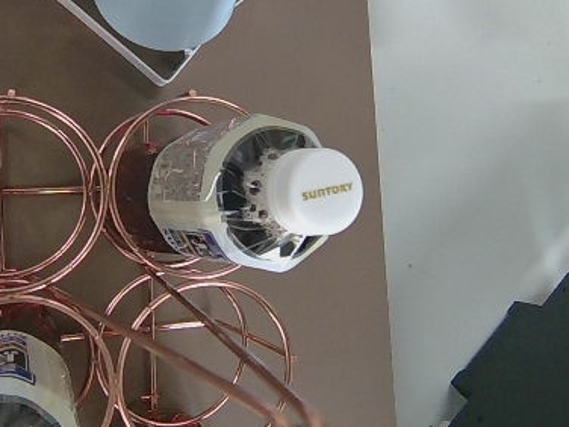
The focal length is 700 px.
Measured from the camera, the point at (410, 329) is 63 centimetres away.
The range from the camera to the point at (200, 352) is 45 centimetres.
The point at (486, 333) appears at a camera distance of 66 centimetres.
The point at (451, 371) has a depth from the camera of 65 centimetres.
The picture puts the point at (264, 59) at a depth of 46 centimetres.
